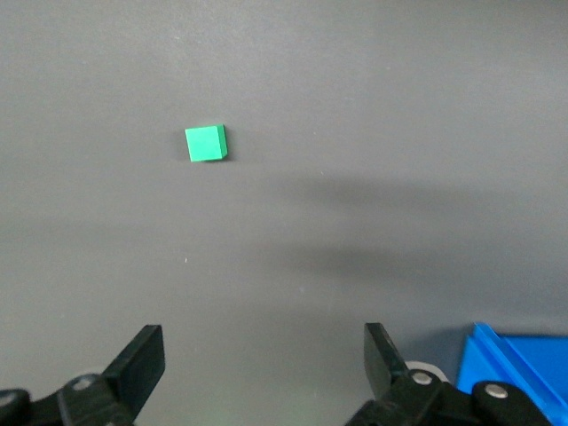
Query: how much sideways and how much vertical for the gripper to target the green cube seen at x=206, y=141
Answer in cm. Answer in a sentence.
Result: Correction is 7.7 centimetres to the left and 12.5 centimetres up.
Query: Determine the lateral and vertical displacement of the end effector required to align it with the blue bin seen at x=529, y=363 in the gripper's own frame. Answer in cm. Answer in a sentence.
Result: Shift 30.4 centimetres to the right and 13.7 centimetres down.
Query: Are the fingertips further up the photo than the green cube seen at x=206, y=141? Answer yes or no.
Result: No.
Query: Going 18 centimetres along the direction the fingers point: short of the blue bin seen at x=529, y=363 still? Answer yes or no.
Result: Yes
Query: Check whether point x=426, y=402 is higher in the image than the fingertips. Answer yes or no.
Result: No.
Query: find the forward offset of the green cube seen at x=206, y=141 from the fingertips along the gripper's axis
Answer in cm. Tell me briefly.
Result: Around 22.0 centimetres to go.
